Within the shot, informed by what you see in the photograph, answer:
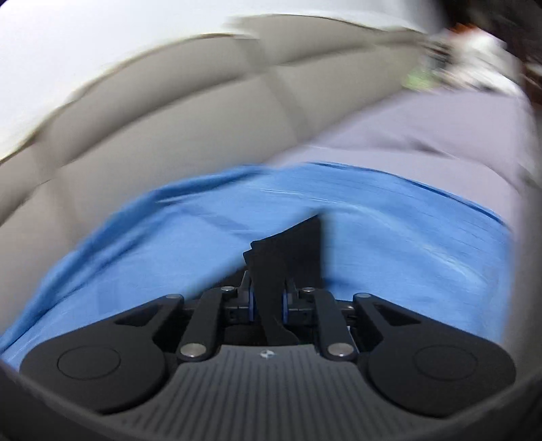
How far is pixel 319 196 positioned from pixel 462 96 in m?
0.63

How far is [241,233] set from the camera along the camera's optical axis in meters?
0.32

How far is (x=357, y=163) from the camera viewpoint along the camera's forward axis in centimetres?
41.4

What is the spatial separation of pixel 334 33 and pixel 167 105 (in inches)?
26.17

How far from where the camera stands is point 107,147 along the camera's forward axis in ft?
1.54

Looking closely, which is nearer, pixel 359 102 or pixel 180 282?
pixel 180 282

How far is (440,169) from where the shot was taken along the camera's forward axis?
0.31 m

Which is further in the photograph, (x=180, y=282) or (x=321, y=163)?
(x=321, y=163)

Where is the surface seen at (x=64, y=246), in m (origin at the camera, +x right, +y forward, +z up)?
(-0.464, 0.423, -0.074)

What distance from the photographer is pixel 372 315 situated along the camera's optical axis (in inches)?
2.79

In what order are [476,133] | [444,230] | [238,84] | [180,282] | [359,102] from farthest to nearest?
[359,102], [238,84], [476,133], [180,282], [444,230]

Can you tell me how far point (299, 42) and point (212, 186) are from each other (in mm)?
567

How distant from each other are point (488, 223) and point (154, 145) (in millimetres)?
602

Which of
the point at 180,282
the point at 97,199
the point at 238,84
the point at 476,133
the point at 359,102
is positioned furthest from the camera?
the point at 359,102

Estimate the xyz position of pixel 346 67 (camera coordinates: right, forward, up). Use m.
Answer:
(0.264, 0.753, 0.511)

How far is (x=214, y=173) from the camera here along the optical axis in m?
0.55

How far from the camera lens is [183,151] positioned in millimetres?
526

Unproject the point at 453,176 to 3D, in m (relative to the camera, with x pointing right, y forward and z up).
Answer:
(0.258, 0.288, 0.052)

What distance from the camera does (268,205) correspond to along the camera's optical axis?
36.2 centimetres

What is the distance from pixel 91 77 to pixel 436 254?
75.3cm

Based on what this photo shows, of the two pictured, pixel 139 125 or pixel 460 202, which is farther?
pixel 139 125

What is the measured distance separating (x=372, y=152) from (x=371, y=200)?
195mm

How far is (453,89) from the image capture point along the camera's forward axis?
1.999 ft
